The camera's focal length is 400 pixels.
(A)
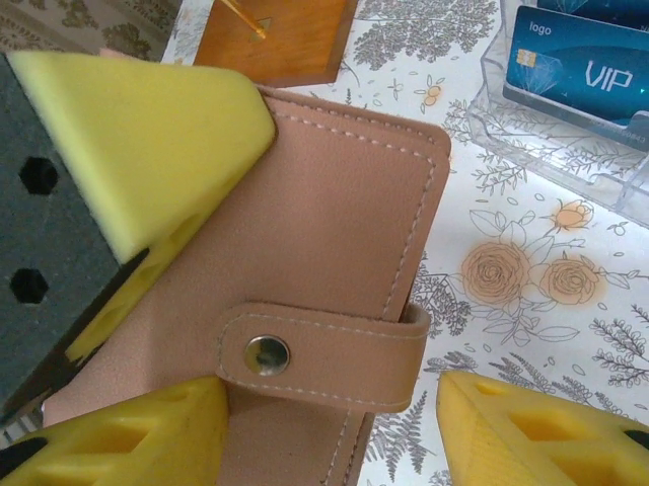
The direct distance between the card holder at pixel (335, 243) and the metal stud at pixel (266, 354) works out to 2.6 cm.
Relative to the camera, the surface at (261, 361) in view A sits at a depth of 7.8 cm.
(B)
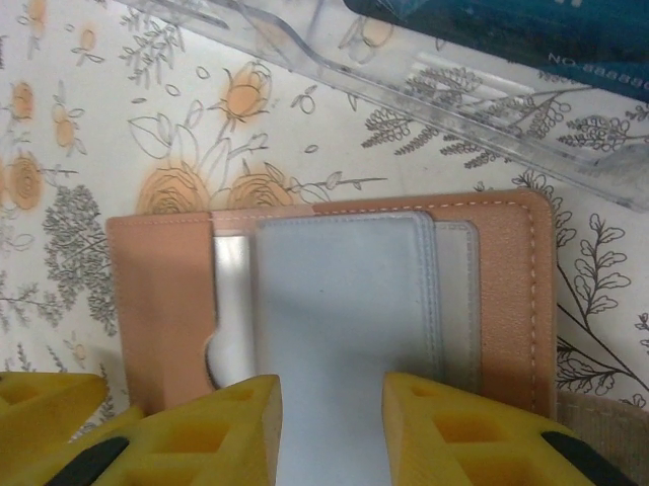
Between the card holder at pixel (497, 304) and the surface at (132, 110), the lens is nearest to the card holder at pixel (497, 304).
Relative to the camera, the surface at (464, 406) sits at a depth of 7.2 cm.
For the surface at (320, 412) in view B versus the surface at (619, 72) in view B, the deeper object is the surface at (320, 412) in view B.
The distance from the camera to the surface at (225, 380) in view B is 13.9 cm.
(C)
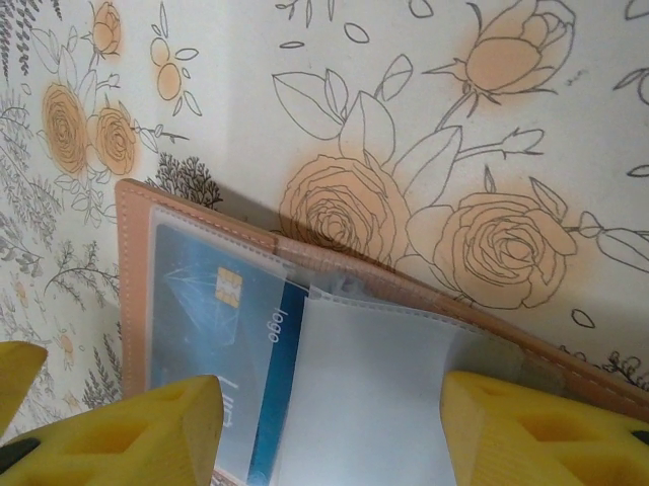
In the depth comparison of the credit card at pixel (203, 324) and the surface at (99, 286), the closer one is the credit card at pixel (203, 324).
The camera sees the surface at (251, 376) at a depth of 11.9 cm.
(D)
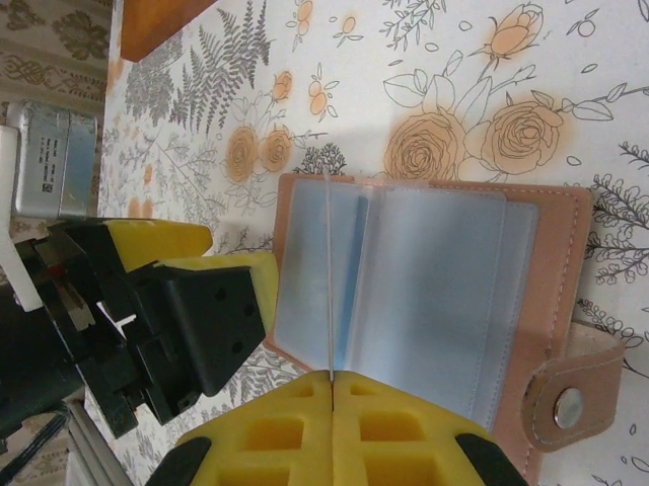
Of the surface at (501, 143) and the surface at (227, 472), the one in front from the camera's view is the surface at (227, 472).
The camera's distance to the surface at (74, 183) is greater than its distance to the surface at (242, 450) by 8.6 cm.
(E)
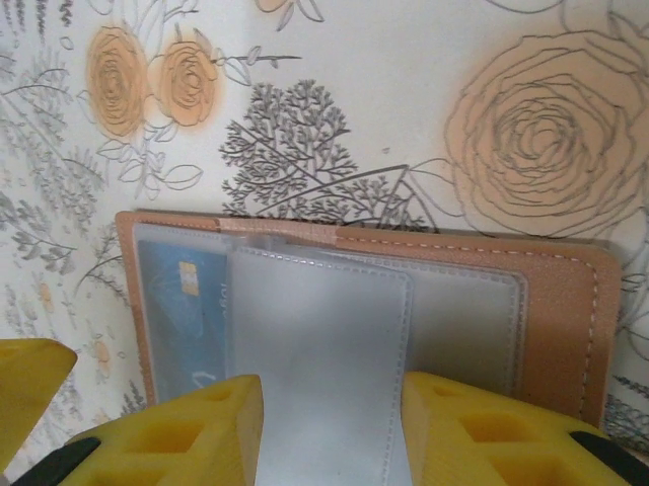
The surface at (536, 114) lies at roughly 7.6 cm from the camera.
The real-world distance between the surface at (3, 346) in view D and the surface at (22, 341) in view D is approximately 0.6 cm.
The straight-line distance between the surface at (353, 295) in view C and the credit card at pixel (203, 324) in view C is 5.4 cm.
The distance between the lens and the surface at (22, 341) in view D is 15.0 cm.
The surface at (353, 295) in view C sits 9.5 cm from the camera.
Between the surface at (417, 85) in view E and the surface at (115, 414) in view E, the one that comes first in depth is the surface at (417, 85) in view E.
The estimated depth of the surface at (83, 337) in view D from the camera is 14.8 cm.
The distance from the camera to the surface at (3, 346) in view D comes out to 14.6 cm.
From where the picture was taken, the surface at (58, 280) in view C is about 21.9 cm away.
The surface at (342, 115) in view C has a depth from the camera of 9.8 cm.
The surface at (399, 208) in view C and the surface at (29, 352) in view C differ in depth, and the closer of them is the surface at (399, 208) in view C.
